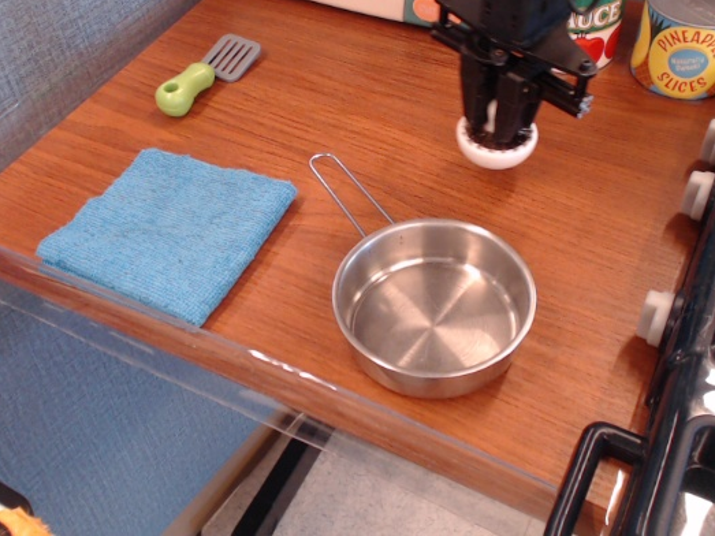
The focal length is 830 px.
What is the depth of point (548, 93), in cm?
42.5
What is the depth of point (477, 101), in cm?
46.1
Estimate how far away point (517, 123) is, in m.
0.444
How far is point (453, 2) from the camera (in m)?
0.445
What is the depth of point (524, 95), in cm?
42.7
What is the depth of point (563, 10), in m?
0.429
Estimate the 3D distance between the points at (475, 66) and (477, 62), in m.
0.003
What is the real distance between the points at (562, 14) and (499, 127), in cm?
6.8
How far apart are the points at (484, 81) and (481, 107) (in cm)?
1.8
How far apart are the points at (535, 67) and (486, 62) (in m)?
0.033
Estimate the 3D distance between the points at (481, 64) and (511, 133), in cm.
4.0
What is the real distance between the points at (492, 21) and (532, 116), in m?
0.068
